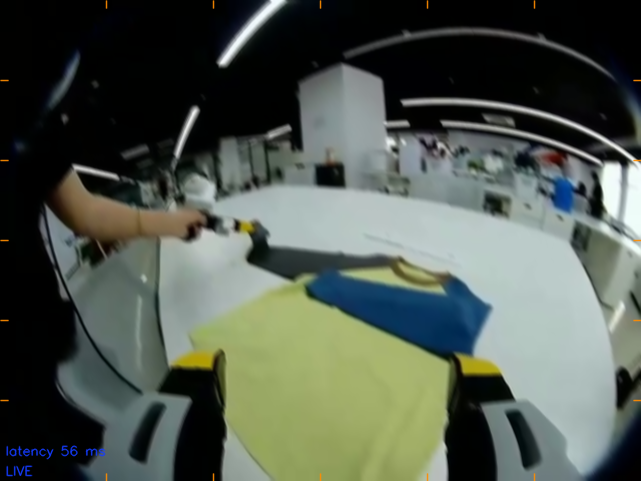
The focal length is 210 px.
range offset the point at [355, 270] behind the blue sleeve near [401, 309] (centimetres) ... 12
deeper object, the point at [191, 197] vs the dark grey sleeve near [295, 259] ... dark grey sleeve near [295, 259]
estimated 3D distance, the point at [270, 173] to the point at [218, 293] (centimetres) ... 579
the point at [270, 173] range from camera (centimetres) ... 544
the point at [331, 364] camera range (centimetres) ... 24
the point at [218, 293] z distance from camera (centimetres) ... 39
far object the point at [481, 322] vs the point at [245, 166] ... point at [245, 166]
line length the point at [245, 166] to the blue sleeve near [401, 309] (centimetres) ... 618
